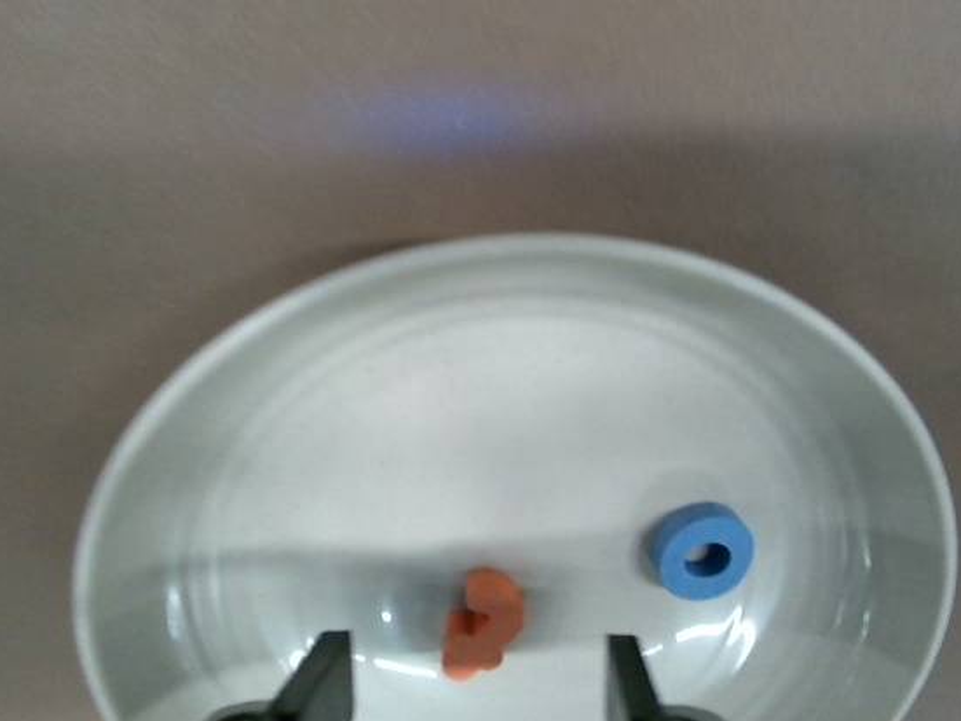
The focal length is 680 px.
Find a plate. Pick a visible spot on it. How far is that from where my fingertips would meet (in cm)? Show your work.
Where the fingertips would meet: at (483, 667), depth: about 16.4 cm
Plate: at (501, 402), depth: about 15.0 cm
Forward = object depth - fingertip depth = 15.0 - 16.4 = -1.4 cm
Right of the fingertips: about 0.5 cm
Down from the fingertips: about -6.4 cm
Total distance = sqrt(forward^2 + right^2 + down^2) = sqrt((-1.4)^2 + 0.5^2 + (-6.4)^2) = 6.6 cm
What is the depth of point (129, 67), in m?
0.12
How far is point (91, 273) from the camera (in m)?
0.14
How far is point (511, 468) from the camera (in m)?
0.16
